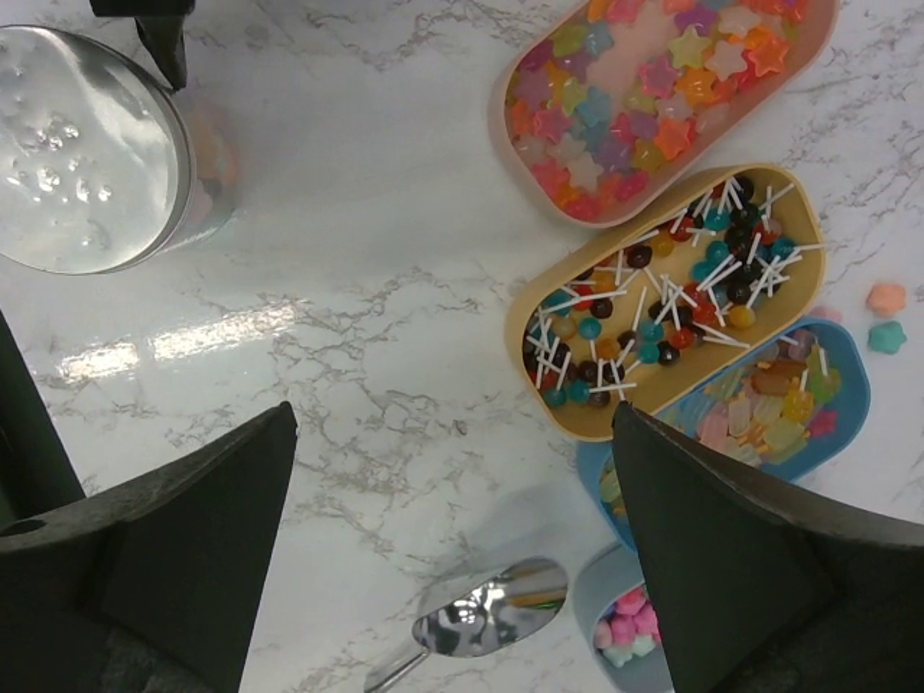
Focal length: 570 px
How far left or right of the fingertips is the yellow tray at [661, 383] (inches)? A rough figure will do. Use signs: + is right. 5
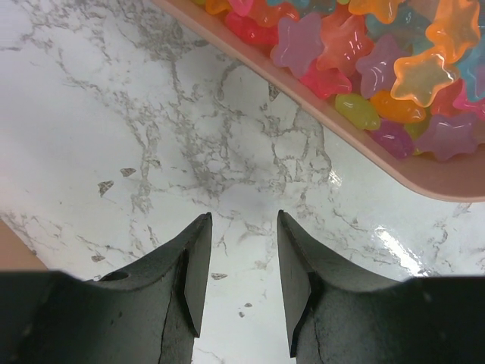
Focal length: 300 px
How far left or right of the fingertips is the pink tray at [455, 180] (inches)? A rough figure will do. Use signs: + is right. 3
